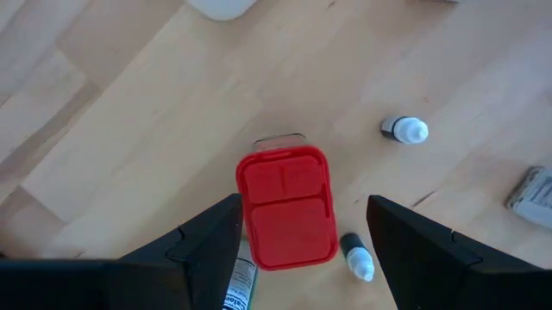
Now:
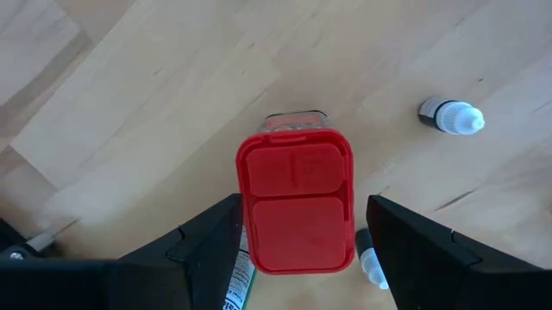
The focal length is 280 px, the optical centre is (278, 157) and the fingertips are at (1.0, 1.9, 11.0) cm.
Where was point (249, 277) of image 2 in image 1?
[251, 281]
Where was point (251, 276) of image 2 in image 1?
[252, 280]
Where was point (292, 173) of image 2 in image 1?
[281, 182]
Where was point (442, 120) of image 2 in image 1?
[398, 133]
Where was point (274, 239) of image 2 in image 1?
[271, 239]
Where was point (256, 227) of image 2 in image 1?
[256, 230]
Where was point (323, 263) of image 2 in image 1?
[312, 255]
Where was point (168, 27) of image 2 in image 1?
[166, 72]
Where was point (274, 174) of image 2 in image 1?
[267, 183]
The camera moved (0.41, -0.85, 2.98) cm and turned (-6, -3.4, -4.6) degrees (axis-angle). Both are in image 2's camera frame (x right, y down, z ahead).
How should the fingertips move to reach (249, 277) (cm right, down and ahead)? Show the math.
Same point in image 1: (251, 281)
Lens distortion: small
Without the rotation = (251, 281) rotated by (6, 3.4, 4.6) degrees = (260, 245)
Disparity in y = 245 - 277 = -32 px
Pixels from centre = 245 - 157 = 88 px
Depth = (focal length × move down - pixels from centre × move ahead) / disparity = (280 × (-0.85) - 88 × 2.98) / (-32) = (-238 - 262.24) / (-32) = -500.24 / (-32) = 15.6 cm
Right of the camera = (x - centre x) × depth / focal length = (249 - 278) × 15.6 / 280 = -1.6 cm
Down from the camera = (y - centre y) × depth / focal length = (277 - 157) × 15.6 / 280 = 6.7 cm
Offset = (right, down, depth) - fingertips = (-1.6, 6.7, 15.6) - (1.0, 1.9, 11.0) = (-2.6, 4.8, 4.6) cm
Would the fingertips close on that exact spot? no
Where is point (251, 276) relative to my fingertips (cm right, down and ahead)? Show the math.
Same point in image 1: (252, 280)
Lens distortion: small
Without the rotation = (252, 280) rotated by (6, 3.4, 4.6) degrees = (261, 244)
Disparity in y = 244 - 276 = -32 px
Pixels from centre = 244 - 157 = 87 px
Depth = (focal length × move down - pixels from centre × move ahead) / disparity = (280 × (-0.85) - 87 × 2.98) / (-32) = (-238 - 259.26) / (-32) = -497.26 / (-32) = 15.5 cm
Right of the camera = (x - centre x) × depth / focal length = (251 - 278) × 15.5 / 280 = -1.5 cm
Down from the camera = (y - centre y) × depth / focal length = (276 - 157) × 15.5 / 280 = 6.6 cm
Offset = (right, down, depth) - fingertips = (-1.5, 6.6, 15.5) - (1.0, 1.9, 11.0) = (-2.5, 4.7, 4.5) cm
Would the fingertips close on that exact spot? no
